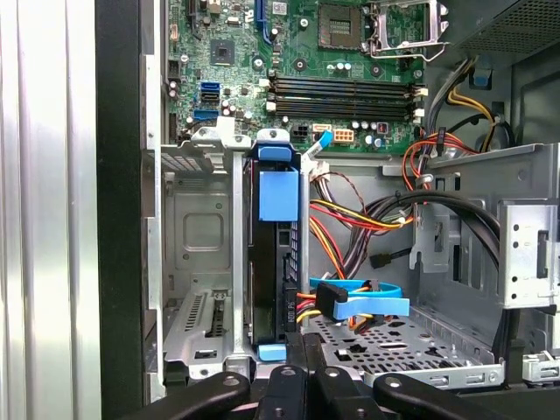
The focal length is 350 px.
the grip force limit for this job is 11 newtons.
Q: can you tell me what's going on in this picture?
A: a black gripper is reaching over an open desktop computer case, with a green circuit board, metal drive bays and bundles of coloured wires inside.
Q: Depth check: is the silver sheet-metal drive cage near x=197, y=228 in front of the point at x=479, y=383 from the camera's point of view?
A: no
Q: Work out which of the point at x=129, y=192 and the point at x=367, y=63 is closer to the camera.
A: point at x=129, y=192
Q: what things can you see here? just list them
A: motherboard, memory slots, metal drive bays, hard drive, coloured wires, blue cable, black gripper
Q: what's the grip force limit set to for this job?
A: 11 newtons
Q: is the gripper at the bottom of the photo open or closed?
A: the gripper looks closed, with its black fingers together.
